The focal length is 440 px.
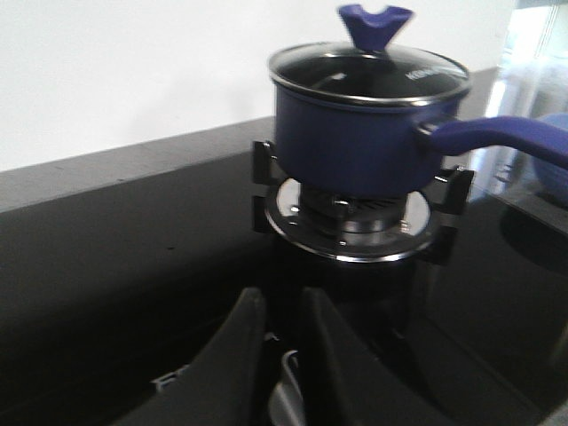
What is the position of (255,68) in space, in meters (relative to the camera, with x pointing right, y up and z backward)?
(-0.041, 0.176, -0.611)

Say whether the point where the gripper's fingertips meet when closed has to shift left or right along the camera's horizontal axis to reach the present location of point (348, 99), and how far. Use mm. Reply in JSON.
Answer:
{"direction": "right", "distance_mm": 45}

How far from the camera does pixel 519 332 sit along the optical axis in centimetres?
32.6

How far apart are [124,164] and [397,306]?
1.169ft

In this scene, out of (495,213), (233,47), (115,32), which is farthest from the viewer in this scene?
(233,47)

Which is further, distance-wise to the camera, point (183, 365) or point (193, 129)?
point (193, 129)

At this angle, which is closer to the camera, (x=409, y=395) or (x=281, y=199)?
(x=409, y=395)

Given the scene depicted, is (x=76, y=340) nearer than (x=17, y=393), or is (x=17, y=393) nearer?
(x=17, y=393)

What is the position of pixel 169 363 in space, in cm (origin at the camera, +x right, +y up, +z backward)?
(-7.9, -11.5, -30.0)

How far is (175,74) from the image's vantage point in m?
0.555

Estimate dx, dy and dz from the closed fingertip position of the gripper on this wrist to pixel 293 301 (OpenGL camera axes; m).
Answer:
(0.007, -0.051, -0.231)

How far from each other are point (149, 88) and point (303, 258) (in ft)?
1.015

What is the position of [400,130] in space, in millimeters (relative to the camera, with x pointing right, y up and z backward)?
(83, 46, -315)

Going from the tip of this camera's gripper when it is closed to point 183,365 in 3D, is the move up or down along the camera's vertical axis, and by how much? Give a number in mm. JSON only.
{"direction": "down", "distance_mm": 83}

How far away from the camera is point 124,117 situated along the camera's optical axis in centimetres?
54.9

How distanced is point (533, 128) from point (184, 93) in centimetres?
43.2

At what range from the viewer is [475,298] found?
0.353 metres

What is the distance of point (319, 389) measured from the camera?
0.085 meters

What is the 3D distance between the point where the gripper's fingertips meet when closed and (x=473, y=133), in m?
0.213

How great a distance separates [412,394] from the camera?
2.73 inches

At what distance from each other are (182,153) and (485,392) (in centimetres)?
41.5

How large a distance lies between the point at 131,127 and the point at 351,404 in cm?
54.7

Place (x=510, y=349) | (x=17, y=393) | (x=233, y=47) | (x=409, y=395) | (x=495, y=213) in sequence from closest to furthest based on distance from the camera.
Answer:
(x=409, y=395), (x=17, y=393), (x=510, y=349), (x=495, y=213), (x=233, y=47)

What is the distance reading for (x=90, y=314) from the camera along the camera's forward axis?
33.6 cm

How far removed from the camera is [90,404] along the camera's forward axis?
27.4 centimetres

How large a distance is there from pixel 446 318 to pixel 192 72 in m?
0.419

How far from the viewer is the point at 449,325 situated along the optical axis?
1.085ft
